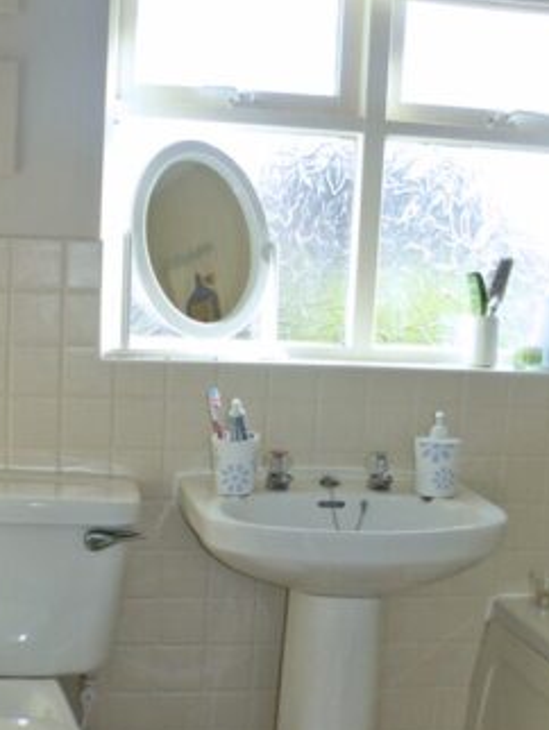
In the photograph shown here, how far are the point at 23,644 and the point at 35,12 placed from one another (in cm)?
119

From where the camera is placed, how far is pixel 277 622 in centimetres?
228

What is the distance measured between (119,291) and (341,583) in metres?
0.80

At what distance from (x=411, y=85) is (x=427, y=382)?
684 mm

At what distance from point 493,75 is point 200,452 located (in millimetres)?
1101

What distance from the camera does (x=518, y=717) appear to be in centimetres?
221

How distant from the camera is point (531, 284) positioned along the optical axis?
102 inches

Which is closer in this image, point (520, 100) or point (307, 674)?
point (307, 674)

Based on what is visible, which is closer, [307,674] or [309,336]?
[307,674]

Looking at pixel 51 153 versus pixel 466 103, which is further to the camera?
pixel 466 103

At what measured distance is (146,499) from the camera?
7.14 ft

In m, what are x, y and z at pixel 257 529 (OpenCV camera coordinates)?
(-0.03, 0.28, 1.82)

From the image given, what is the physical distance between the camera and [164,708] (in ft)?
7.33

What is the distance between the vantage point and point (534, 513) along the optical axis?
238cm

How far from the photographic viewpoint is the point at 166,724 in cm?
224

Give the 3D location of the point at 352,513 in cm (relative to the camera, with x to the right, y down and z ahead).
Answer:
(16, 30, 216)

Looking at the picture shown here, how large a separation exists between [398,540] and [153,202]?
92 cm

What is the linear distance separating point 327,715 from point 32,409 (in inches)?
32.7

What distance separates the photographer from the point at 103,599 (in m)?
1.98

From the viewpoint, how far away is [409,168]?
8.23 feet

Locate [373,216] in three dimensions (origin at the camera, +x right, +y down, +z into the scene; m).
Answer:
(0.22, -0.33, 2.47)
